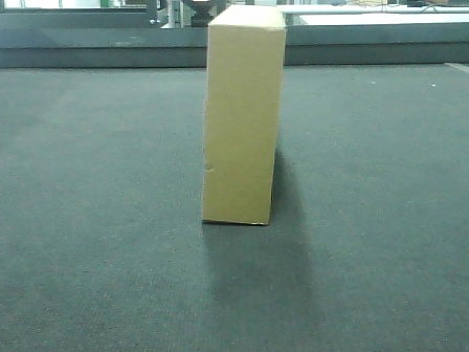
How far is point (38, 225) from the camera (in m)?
0.433
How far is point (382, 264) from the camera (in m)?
0.360
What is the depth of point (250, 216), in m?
0.404
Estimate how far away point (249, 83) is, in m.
0.365
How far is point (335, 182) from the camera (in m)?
0.503
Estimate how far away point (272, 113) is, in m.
0.370
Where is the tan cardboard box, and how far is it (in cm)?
(246, 44), 35.5 cm
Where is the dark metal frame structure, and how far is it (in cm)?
(148, 18), 179.2 cm
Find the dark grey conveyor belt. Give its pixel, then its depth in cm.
(47, 183), 52.8 cm
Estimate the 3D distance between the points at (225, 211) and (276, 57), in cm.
12.3
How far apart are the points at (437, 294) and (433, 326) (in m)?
0.036
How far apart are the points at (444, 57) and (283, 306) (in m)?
0.904
